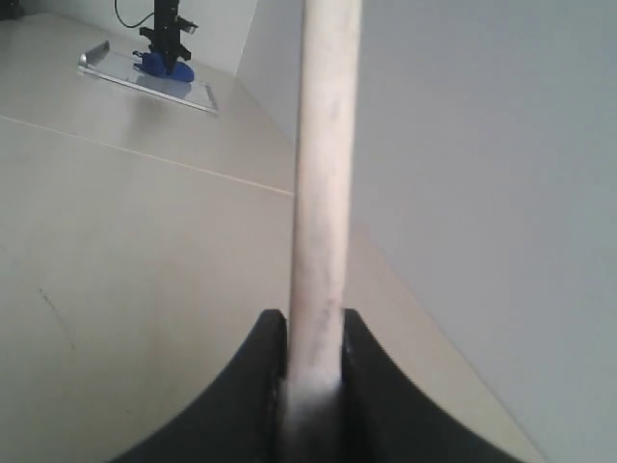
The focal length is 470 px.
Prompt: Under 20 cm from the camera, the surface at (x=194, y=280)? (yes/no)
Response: no

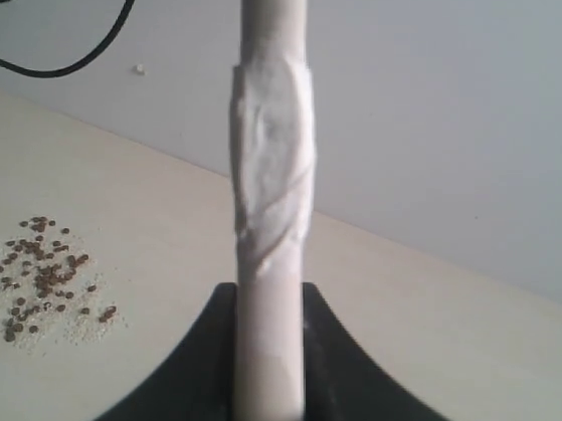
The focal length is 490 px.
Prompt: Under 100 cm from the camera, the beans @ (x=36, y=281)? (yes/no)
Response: yes

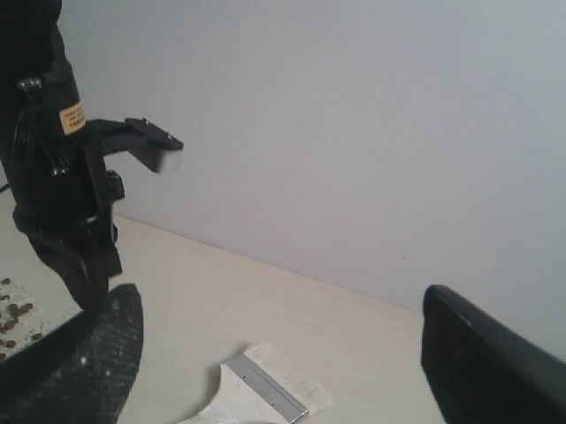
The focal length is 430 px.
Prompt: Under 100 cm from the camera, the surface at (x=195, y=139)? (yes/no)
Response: yes

